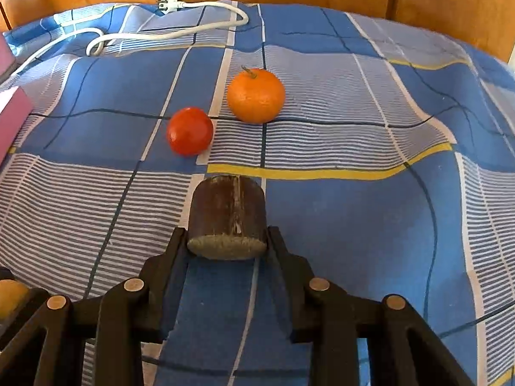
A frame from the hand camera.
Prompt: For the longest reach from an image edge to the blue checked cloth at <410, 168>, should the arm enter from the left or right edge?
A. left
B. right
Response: A.

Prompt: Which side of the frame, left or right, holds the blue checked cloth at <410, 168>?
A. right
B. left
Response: A.

